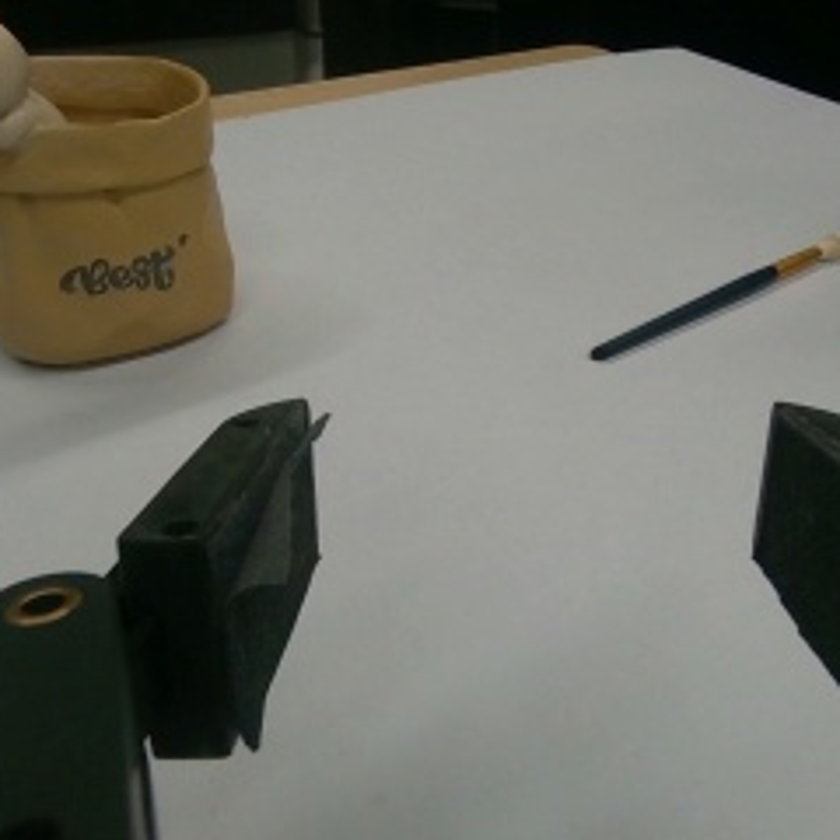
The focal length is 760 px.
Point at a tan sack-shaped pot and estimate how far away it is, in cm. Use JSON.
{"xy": [96, 264], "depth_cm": 22.7}
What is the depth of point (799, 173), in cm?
44.4
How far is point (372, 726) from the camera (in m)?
0.164
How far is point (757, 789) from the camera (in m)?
0.161
